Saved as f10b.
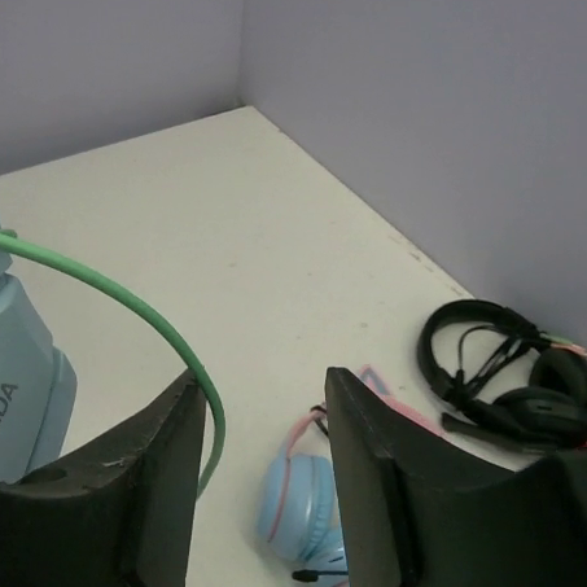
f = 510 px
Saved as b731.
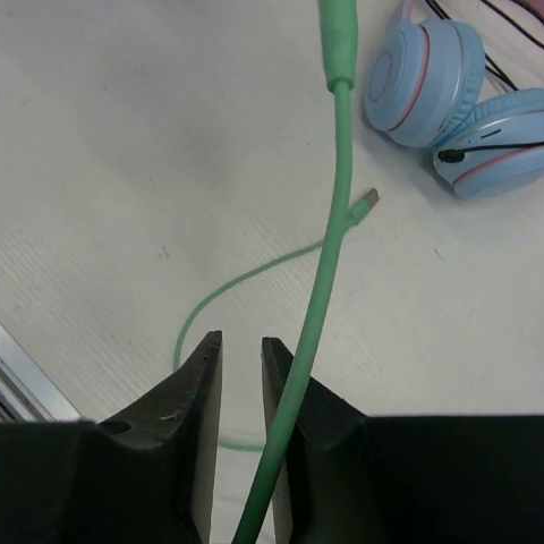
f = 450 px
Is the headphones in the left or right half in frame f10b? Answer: Right.
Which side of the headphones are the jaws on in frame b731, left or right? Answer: Left.
